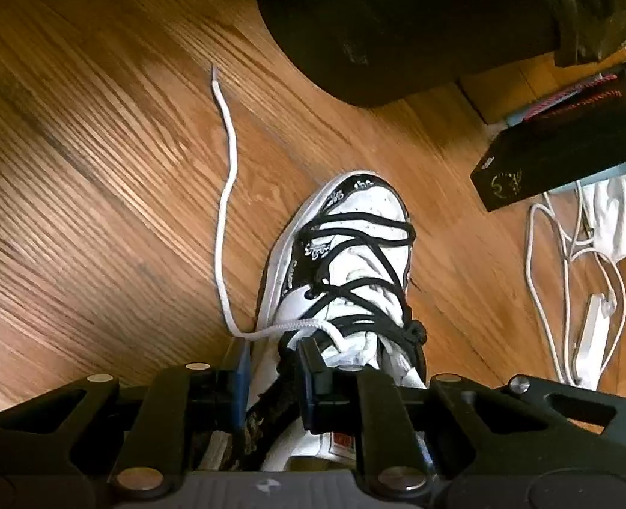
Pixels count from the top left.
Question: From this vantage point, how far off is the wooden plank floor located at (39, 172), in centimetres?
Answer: 21.5

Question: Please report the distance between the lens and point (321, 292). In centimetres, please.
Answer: 23.8

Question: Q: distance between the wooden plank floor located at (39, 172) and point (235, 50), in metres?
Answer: 0.188

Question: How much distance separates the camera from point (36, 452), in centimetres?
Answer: 5.9

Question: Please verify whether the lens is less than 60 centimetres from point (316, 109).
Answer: yep

